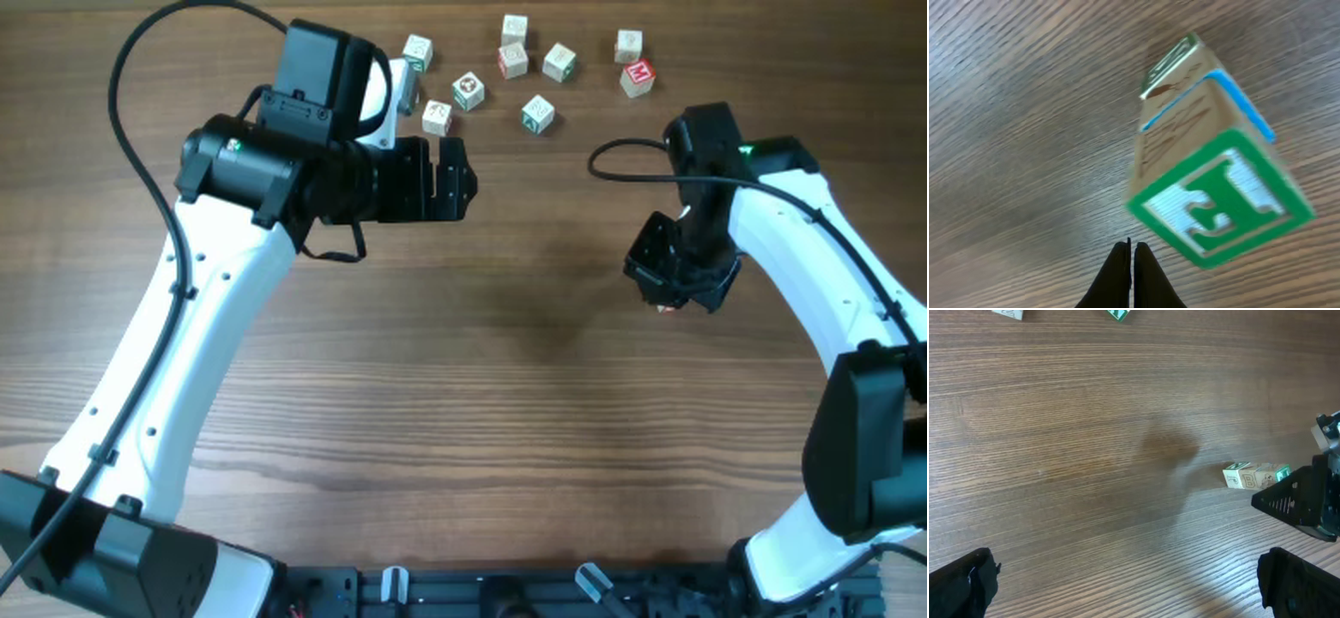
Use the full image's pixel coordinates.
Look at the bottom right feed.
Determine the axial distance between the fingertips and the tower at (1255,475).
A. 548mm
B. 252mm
B.
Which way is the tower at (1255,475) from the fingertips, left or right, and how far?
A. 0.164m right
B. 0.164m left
A.
